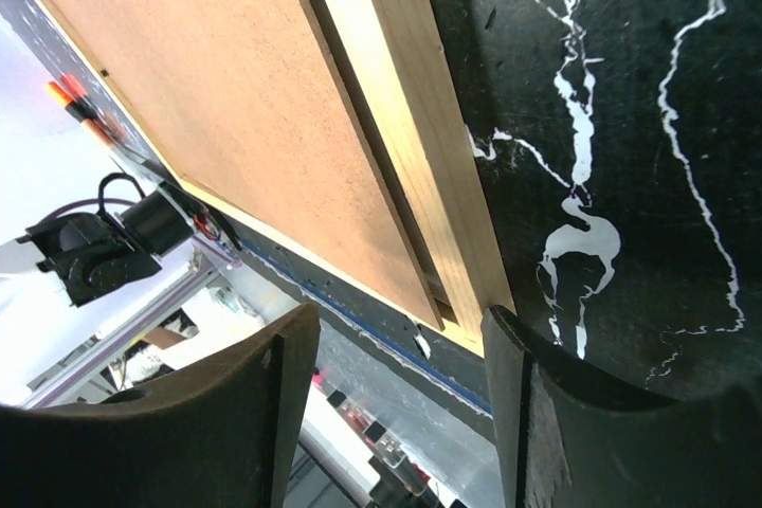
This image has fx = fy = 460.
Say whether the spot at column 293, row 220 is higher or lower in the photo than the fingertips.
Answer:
The spot at column 293, row 220 is higher in the photo.
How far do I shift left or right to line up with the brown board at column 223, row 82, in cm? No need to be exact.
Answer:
For the brown board at column 223, row 82: 7 cm to the left.
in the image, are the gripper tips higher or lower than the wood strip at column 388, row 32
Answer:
The gripper tips are lower in the image.
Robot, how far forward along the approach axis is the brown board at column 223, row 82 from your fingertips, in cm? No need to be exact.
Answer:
About 9 cm, forward only.
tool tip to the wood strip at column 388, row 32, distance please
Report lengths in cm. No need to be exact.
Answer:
That's about 8 cm.
